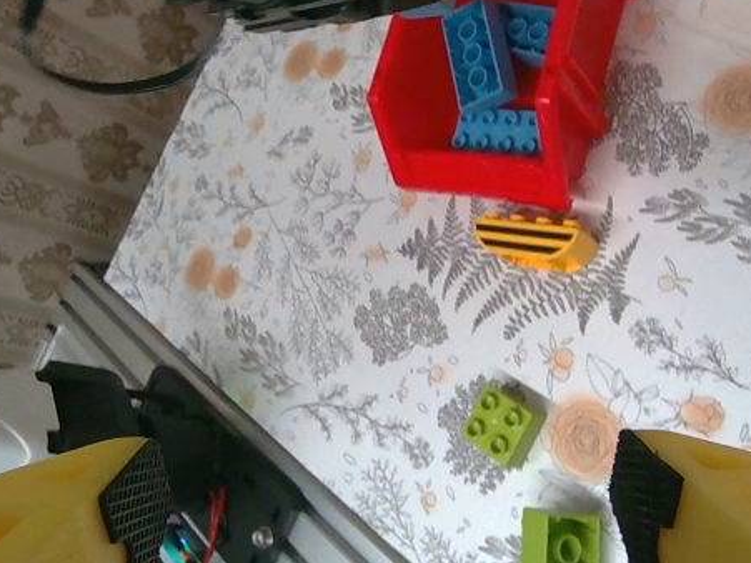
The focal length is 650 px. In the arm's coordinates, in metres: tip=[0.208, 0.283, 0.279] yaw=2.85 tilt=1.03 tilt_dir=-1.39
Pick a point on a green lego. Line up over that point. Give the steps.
Green lego: at (560, 543)
Going straight down, the gripper lands at: (744, 490)
Gap right in the image: about -0.079 m
Gap up in the image: about -0.021 m
Image right, in the arm's axes = (cos(yaw), sin(yaw)) = (cos(2.85), sin(2.85)) = (-0.958, 0.287)
Image up, in the arm's axes = (-sin(yaw), cos(yaw)) = (-0.287, -0.958)
Move = gap right * image right + gap up * image up = -0.079 * (-0.958, 0.287) + (-0.021) * (-0.287, -0.958) = (0.082, -0.003) m
New position = tip + move = (0.208, 0.283) + (0.082, -0.003) = (0.290, 0.280) m
Distance to move = sqrt(0.082^2 + (-0.003)^2) = 0.082 m
Lined up before the move (within 0.02 m)? 0.082 >= 0.02, so no
